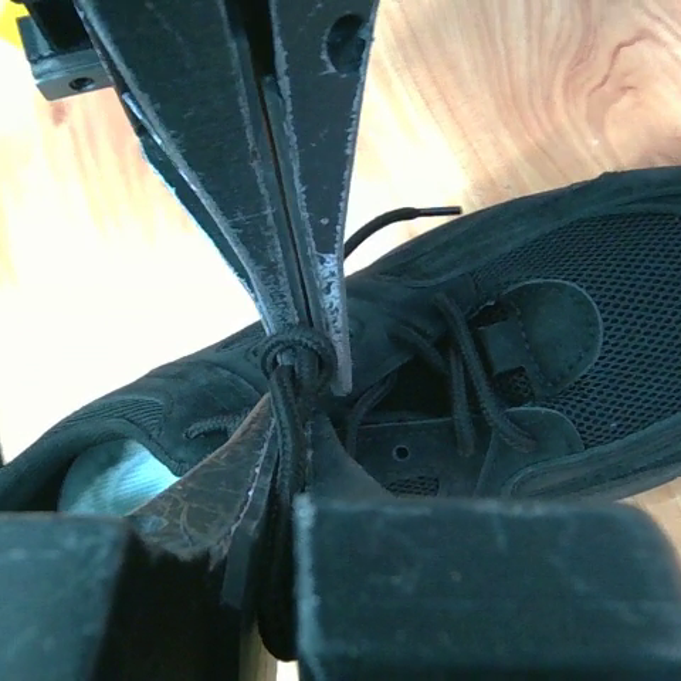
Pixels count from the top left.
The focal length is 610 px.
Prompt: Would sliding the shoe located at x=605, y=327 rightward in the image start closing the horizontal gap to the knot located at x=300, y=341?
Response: no

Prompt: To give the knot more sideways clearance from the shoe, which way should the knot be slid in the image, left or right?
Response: left

